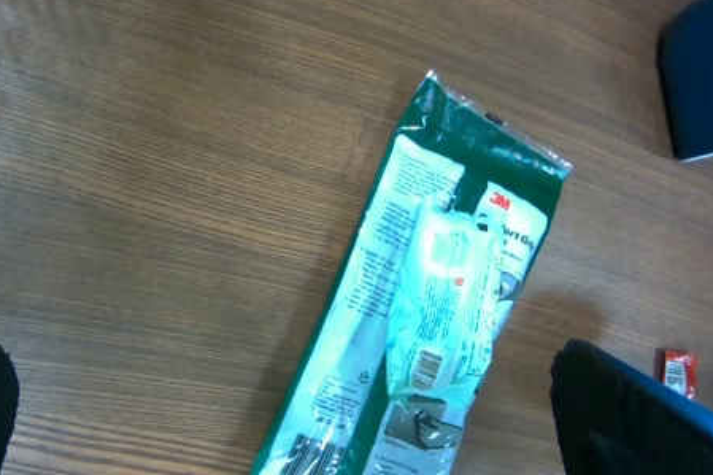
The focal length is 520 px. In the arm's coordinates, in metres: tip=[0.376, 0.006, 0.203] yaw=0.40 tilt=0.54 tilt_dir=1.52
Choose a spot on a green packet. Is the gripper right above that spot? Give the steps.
Green packet: pixel (342, 429)
Spot straight below the gripper: (189, 254)
Error right in the image ≈ 0.092 m
Error up in the image ≈ -0.106 m
Image right, in the arm's axes = (cos(yaw), sin(yaw)) = (cos(0.40), sin(0.40)) = (0.921, 0.389)
Image up, in the arm's axes = (-sin(yaw), cos(yaw)) = (-0.389, 0.921)
Move = error right × image right + error up × image up = 0.092 × (0.921, 0.389) + (-0.106) × (-0.389, 0.921) = (0.126, -0.062) m
Target = tip + move = (0.376, 0.006) + (0.126, -0.062) = (0.502, -0.056) m
Length of the move = √(0.126² + (-0.062)²) = 0.140 m
Lined up (within 0.02 m)? 0.140 ≥ 0.02, so no
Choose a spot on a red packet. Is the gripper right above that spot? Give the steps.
Red packet: pixel (677, 361)
Spot straight below the gripper: (189, 254)
Error right in the image ≈ 0.380 m
Error up in the image ≈ -0.090 m
Image right, in the arm's axes = (cos(yaw), sin(yaw)) = (cos(0.40), sin(0.40)) = (0.921, 0.389)
Image up, in the arm's axes = (-sin(yaw), cos(yaw)) = (-0.389, 0.921)
Move = error right × image right + error up × image up = 0.380 × (0.921, 0.389) + (-0.090) × (-0.389, 0.921) = (0.385, 0.065) m
Target = tip + move = (0.376, 0.006) + (0.385, 0.065) = (0.761, 0.071) m
Length of the move = √(0.385² + 0.065²) = 0.390 m
Lined up (within 0.02 m)? 0.390 ≥ 0.02, so no
